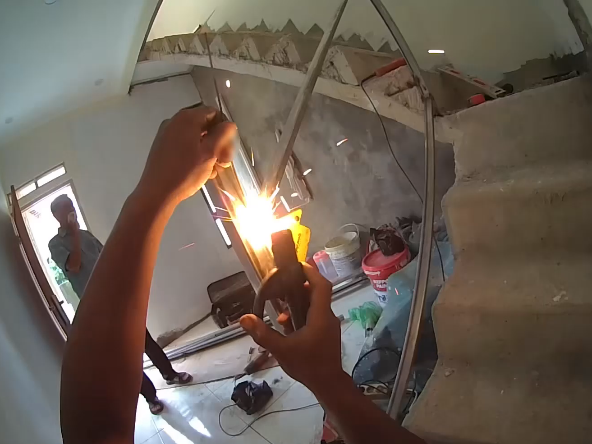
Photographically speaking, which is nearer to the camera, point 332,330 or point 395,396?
point 332,330

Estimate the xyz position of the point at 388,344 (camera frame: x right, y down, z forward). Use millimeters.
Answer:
(446, 582, 1185)

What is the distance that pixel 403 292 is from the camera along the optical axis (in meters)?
1.216

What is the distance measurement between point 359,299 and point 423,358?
0.815 metres

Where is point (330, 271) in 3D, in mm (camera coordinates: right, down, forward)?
(317, 451, 2502)

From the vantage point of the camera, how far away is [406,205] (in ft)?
6.507

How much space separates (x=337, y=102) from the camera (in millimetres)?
2108

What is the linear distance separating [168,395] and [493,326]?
2.134 m

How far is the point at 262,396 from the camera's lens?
1.322m

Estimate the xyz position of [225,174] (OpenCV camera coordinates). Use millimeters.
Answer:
(-91, -62, 350)

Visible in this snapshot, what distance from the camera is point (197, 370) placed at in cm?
194.6

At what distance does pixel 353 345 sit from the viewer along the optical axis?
1.529 m

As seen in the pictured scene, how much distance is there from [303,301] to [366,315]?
1557mm

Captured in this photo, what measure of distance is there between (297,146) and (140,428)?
2.711 m

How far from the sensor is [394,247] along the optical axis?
1.620 metres

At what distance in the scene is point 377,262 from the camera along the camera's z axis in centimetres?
165.5

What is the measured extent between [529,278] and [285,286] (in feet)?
2.243

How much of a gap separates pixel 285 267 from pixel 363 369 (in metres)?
1.185

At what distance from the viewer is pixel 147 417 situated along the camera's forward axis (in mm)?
1462
